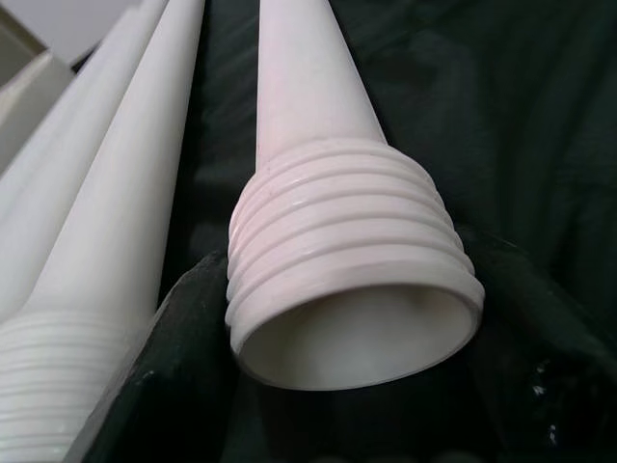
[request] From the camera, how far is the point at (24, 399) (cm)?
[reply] 8.3
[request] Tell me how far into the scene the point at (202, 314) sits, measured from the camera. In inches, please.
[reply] 2.5
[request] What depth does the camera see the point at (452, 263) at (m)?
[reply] 0.061
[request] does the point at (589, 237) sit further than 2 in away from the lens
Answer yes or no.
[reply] yes
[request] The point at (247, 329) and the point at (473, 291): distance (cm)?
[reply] 3.6
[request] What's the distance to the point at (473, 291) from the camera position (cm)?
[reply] 6.2
